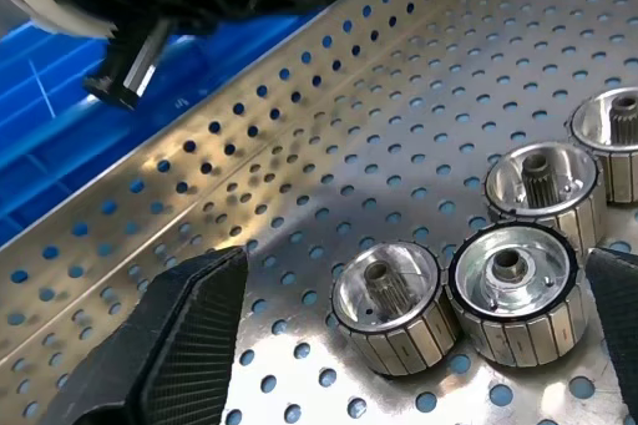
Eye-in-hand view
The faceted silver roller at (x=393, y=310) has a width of 1.2in.
